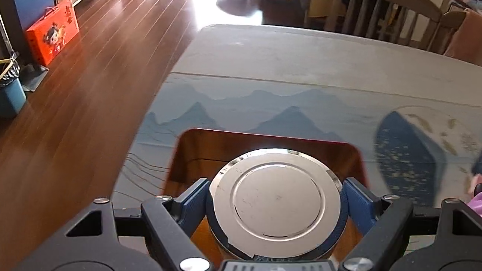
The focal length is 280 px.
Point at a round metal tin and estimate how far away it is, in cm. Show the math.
Position in the image: (274, 201)
Opposite edges: (213, 208), (341, 199)
Apparent span = sqrt((341 - 213)^2 + (208 - 199)^2) = 128 px
Physical span: about 6.3 cm
Depth = focal length * physical span / apparent span = 280 * 6.3 / 128 = 13.8 cm
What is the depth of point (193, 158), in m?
0.294
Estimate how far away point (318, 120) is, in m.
0.386
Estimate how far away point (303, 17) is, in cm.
223.5
